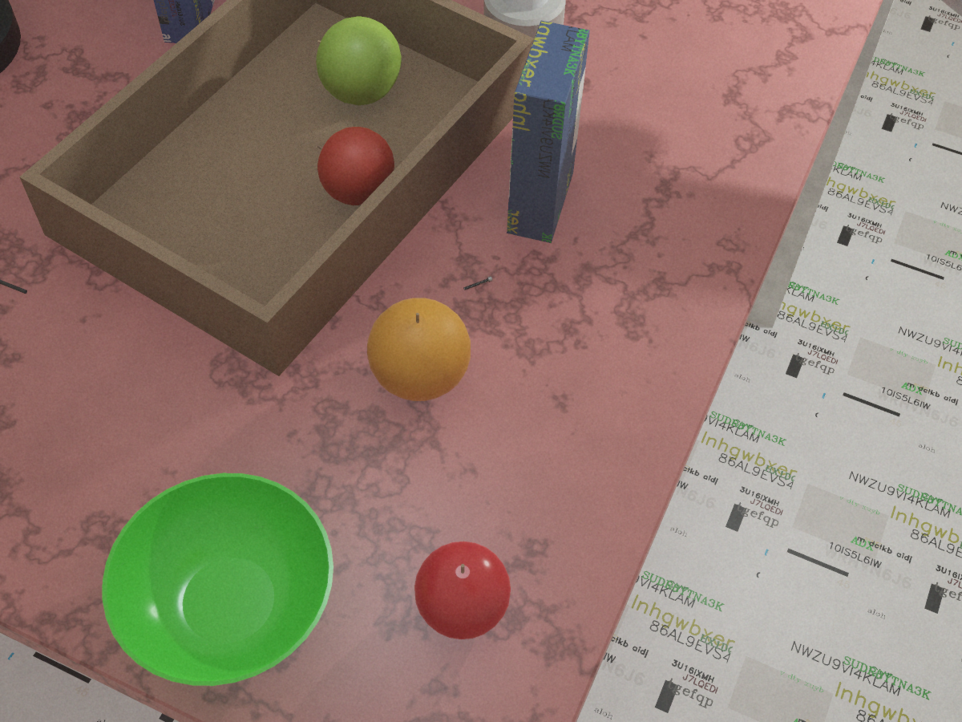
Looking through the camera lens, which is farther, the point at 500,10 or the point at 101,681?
the point at 500,10

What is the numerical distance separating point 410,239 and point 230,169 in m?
0.181

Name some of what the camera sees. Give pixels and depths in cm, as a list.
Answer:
- box (546,129): 97.0 cm

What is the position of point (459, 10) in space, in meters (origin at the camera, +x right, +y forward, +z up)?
(-0.019, 1.137, 0.321)

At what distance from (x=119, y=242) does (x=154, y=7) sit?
0.361m

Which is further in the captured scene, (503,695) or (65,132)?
(65,132)

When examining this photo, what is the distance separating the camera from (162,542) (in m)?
0.896

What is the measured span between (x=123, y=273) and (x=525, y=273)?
33.9cm

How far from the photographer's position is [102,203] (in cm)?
109.6

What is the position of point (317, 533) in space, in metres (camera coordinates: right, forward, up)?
(-0.116, 0.879, -0.122)

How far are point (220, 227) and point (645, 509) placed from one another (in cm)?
44.4

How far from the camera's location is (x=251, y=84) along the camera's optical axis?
1.180 m

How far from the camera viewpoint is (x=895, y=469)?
1.689 m

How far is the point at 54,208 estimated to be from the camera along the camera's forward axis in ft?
3.351

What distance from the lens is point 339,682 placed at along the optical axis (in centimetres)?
86.3

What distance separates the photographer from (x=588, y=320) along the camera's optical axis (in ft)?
3.406

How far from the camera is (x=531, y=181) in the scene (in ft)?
3.361
